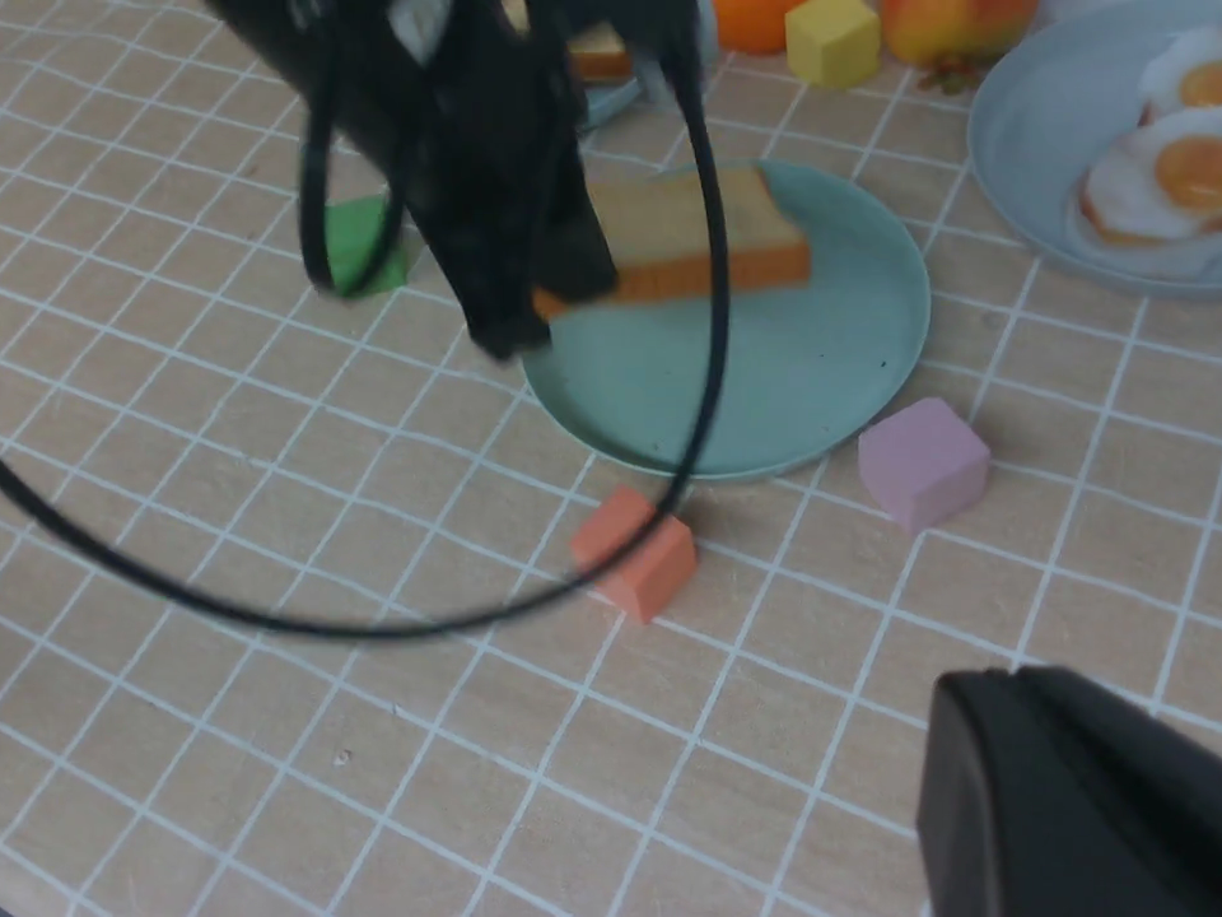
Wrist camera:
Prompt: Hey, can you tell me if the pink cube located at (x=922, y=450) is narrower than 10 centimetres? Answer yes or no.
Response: yes

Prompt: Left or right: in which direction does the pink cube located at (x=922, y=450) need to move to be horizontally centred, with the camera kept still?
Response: left

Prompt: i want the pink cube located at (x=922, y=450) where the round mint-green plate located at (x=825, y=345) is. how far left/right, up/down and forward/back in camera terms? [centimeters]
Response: left by 1.9; up by 5.0; forward by 7.8

